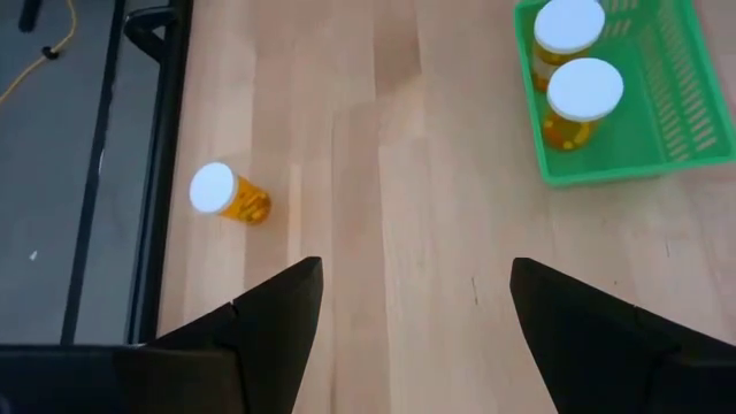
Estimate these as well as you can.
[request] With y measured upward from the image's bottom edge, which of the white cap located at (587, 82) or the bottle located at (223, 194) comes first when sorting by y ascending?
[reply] The bottle
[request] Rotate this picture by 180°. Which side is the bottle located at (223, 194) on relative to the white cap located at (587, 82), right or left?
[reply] Right
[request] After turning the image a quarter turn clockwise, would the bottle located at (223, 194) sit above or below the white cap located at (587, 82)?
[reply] Above
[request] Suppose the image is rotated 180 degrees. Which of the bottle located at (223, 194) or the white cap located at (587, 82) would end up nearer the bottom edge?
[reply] The white cap
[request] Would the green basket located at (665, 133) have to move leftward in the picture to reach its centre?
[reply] Yes
